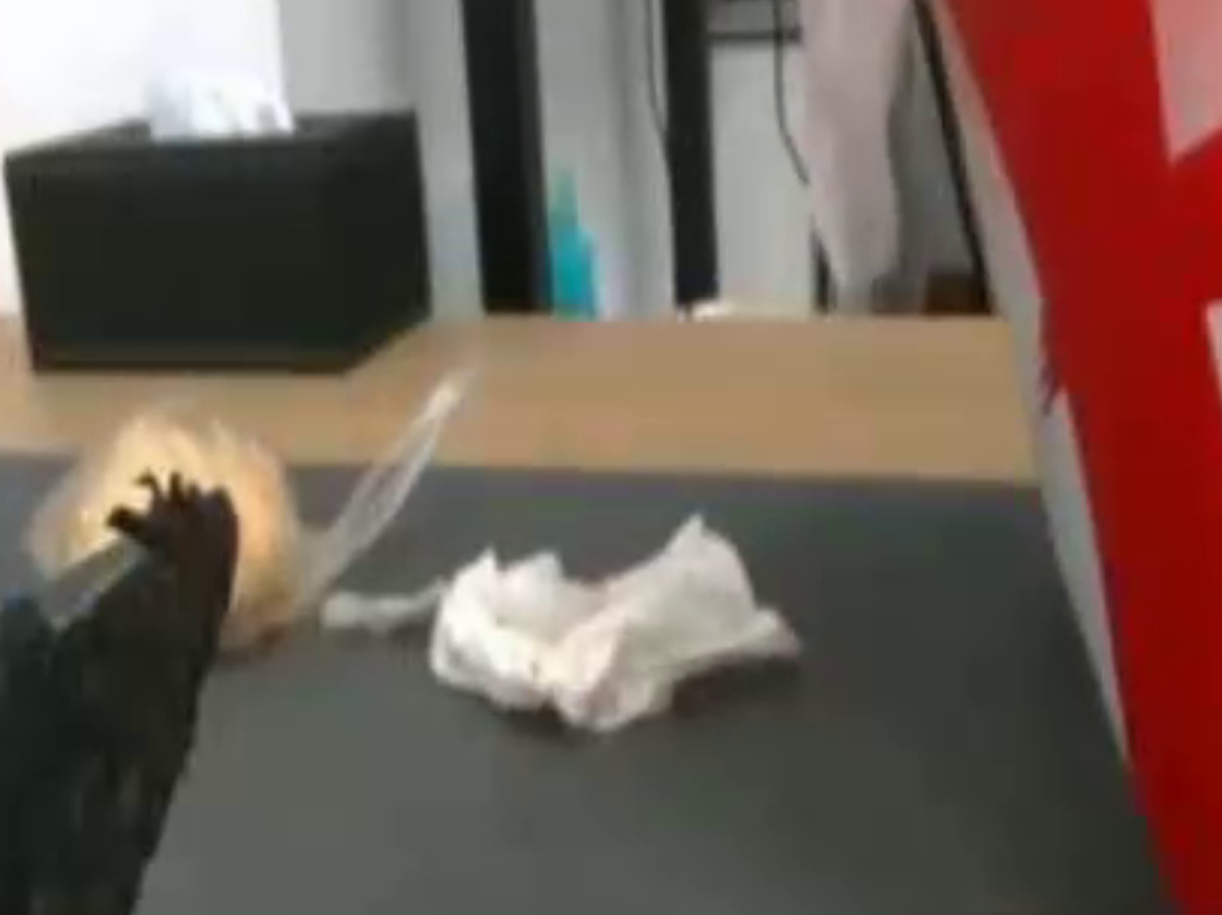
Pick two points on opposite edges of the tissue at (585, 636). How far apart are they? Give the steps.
Actual size ≈ 11.0 cm
Opposite edges: (433, 664), (761, 604)
Size in pixels = sqrt((761 - 433)^2 + (664 - 604)^2) = 333 px
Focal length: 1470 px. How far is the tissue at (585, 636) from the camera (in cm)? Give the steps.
Distance = focal length * actual size / size in pixels = 1470 * 11.0 / 333 = 48.6 cm
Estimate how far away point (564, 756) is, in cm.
43.8
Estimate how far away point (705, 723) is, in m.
0.451
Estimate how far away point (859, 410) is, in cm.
70.4
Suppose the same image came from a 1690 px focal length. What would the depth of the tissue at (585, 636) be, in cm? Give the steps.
Distance = focal length * actual size / size in pixels = 1690 * 11.0 / 333 = 55.8 cm
